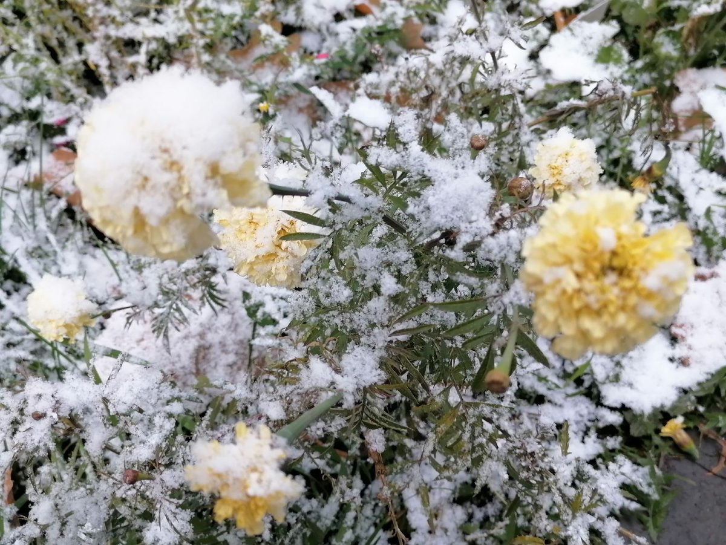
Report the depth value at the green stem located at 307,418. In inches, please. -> 12.1 in
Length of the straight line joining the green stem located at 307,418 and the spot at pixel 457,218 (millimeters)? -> 116 mm
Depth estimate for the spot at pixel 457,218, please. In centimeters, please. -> 33.3 cm
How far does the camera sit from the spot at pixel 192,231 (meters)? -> 0.264 m
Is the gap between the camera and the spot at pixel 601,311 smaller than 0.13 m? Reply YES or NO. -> NO
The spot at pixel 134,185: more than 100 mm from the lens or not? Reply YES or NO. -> YES
